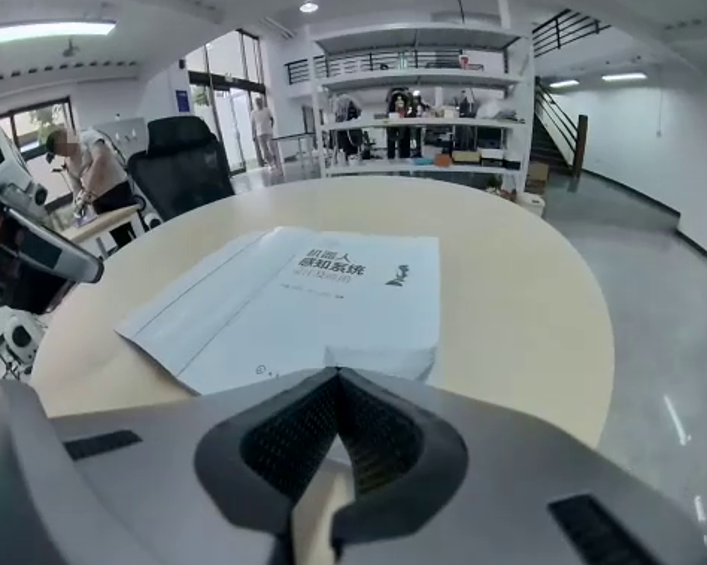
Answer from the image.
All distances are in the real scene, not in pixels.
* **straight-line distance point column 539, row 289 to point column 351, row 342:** 21 centimeters.
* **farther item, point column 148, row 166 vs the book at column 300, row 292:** Point column 148, row 166.
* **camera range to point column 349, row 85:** 173 centimeters.
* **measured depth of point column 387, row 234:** 34 centimeters.
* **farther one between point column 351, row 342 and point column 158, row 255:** Point column 158, row 255.
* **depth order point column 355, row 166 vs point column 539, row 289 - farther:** Point column 355, row 166.
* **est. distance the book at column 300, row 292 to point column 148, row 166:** 105 centimeters.
